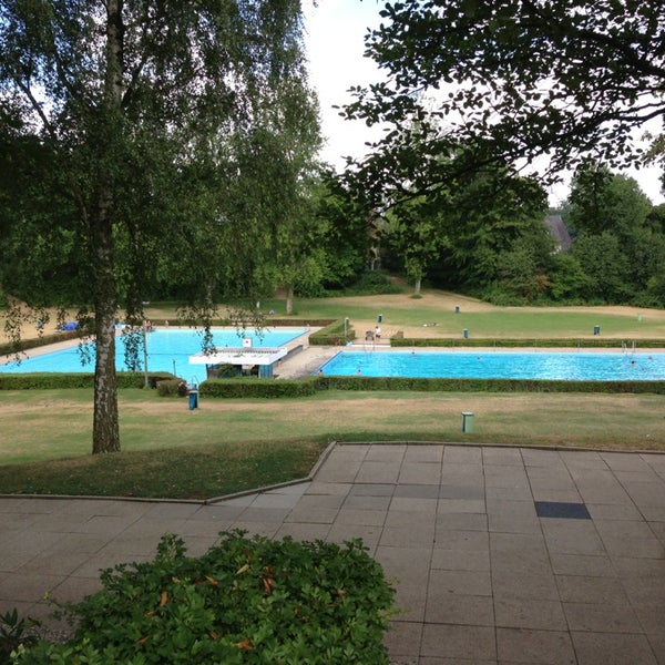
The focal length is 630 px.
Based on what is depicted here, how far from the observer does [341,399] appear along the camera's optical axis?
22.1 metres

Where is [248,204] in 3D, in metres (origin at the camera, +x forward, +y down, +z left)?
(9.88, -2.01, 1.31)

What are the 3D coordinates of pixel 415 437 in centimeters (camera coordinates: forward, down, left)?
(1188, 198, -156)

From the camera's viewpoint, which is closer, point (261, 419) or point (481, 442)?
point (481, 442)

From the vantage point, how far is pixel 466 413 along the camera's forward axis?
14055mm

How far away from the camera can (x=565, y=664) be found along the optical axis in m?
4.50

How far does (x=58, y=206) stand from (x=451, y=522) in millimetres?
7492

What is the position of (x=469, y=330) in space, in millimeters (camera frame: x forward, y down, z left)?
(40781, -108, -8864)

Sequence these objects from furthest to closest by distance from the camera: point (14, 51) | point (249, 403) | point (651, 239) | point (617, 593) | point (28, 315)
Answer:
point (651, 239)
point (249, 403)
point (28, 315)
point (14, 51)
point (617, 593)

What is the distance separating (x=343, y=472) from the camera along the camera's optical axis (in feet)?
30.5

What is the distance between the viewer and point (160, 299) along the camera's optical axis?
11648 mm

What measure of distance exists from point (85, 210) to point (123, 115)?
1.90 meters

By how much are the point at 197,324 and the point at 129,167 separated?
3086 mm

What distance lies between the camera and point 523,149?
6.49m

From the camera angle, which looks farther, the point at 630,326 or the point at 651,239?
the point at 651,239

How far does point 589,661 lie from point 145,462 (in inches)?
292

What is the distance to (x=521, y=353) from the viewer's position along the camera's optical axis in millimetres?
33719

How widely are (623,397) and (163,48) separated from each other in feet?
60.4

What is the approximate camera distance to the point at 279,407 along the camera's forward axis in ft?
69.1

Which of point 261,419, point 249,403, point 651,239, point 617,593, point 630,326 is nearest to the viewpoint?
point 617,593

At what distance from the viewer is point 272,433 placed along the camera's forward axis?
53.4 ft

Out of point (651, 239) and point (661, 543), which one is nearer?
point (661, 543)

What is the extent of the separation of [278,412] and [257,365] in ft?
26.1
